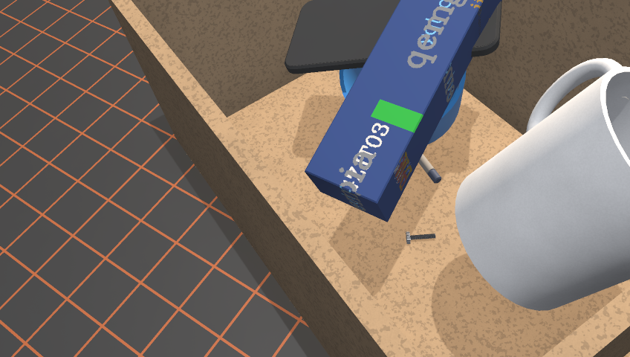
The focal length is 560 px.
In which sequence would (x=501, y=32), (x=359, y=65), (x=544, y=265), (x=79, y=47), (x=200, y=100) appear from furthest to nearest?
(x=79, y=47) > (x=501, y=32) > (x=359, y=65) > (x=200, y=100) > (x=544, y=265)

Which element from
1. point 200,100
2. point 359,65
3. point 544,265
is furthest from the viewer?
point 359,65

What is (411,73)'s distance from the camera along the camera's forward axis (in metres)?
0.331

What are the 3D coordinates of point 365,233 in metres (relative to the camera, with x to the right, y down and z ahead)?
(0.041, 0.044, 0.457)

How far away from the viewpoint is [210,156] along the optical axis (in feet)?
1.262

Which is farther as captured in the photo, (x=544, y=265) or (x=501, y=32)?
(x=501, y=32)

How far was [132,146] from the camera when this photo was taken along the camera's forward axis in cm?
54.8

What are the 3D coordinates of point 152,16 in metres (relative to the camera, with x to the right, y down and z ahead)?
(-0.125, -0.125, 0.435)

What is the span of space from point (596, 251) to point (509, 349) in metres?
0.167

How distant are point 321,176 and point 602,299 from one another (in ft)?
0.763

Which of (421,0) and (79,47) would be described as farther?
(79,47)

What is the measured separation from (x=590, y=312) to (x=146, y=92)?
1.499ft

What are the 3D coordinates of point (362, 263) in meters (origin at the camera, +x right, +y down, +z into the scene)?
(0.037, 0.066, 0.441)

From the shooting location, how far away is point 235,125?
0.544 meters

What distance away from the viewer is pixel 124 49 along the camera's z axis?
63.7cm

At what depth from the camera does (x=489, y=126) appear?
506mm

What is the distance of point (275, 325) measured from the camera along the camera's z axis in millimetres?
423

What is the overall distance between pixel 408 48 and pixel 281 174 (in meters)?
0.199

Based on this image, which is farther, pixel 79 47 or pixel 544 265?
pixel 79 47

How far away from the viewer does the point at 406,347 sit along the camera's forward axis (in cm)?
23.1

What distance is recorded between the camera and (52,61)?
25.21 inches

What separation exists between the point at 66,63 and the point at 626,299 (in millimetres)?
601

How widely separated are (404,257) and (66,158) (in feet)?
1.115
